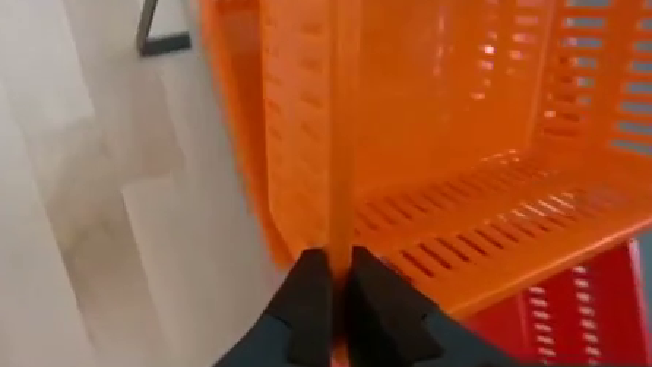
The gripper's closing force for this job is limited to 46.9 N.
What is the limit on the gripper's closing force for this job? The closing force is limited to 46.9 N.
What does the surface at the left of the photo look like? It is a pale, plank-patterned surface that looks like a light wood floor.
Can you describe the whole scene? A bright orange plastic basket with slotted sides fills much of the view, with part of a red slotted one below it at the lower right. Dark gripper fingers reach in from the bottom edge, and a pale plank-patterned surface is visible on the left. The picture is somewhat blurry.
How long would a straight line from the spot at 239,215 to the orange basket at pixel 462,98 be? 21.0 cm
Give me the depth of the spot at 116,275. 31.5 cm
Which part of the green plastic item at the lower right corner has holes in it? The plastic item at the lower right is red, not green, and its visible side has rows of holes.
